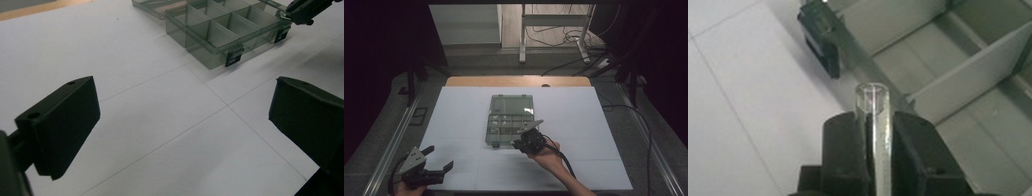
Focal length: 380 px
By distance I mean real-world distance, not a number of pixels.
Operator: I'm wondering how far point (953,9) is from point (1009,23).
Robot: 0.039 m.
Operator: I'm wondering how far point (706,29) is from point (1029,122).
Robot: 0.176 m.
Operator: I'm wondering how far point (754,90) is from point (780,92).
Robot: 0.014 m.
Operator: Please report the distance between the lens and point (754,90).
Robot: 0.195 m.
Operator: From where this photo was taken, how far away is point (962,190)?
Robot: 0.072 m.
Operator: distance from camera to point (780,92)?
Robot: 0.194 m.
